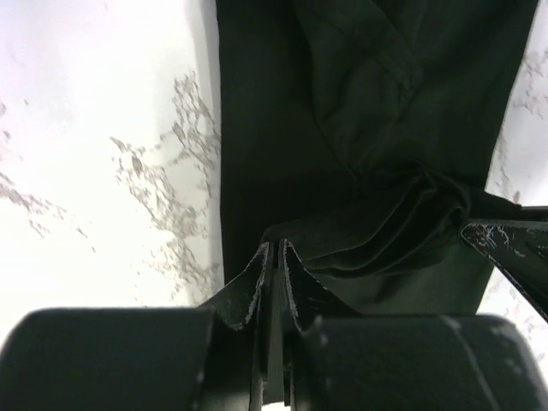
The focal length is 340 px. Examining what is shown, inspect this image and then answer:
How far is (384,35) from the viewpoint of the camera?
0.618 ft

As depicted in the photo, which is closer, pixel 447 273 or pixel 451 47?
pixel 451 47

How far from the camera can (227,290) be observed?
0.09 metres

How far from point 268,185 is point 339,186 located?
47 millimetres

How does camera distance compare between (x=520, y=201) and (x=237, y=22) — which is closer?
(x=237, y=22)

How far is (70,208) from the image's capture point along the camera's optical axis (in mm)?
179

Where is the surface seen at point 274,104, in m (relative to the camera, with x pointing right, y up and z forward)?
(-0.003, 0.058, 0.190)

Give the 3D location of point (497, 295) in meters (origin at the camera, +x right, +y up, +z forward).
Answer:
(0.216, -0.088, 0.329)

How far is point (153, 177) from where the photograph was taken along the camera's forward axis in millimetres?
187

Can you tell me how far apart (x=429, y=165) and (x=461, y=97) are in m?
0.05

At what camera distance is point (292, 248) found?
0.13m

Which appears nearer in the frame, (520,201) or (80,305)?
(80,305)

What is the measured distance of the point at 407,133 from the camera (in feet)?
0.71

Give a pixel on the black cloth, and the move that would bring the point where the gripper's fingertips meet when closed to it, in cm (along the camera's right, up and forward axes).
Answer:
[368, 128], offset (5.6, 6.6, 5.5)

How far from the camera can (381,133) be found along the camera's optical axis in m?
0.21

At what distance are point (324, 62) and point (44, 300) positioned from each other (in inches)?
8.28

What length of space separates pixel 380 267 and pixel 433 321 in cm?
20.4

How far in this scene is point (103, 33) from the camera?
0.15m
